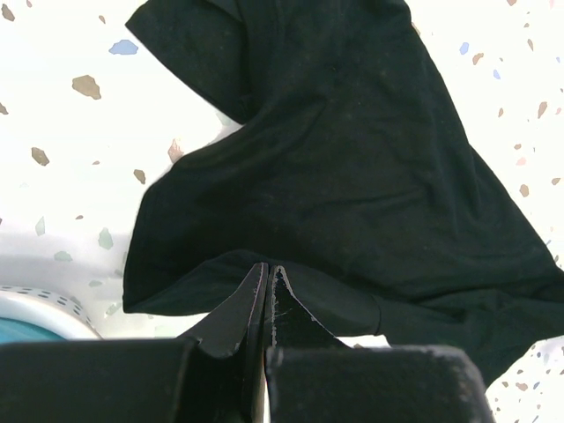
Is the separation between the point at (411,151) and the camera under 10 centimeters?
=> No.
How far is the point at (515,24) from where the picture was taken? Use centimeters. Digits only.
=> 38.6
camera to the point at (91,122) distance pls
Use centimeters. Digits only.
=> 24.4
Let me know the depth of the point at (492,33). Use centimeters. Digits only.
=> 37.4
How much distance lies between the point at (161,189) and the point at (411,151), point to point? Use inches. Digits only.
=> 9.6
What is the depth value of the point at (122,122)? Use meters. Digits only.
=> 0.252
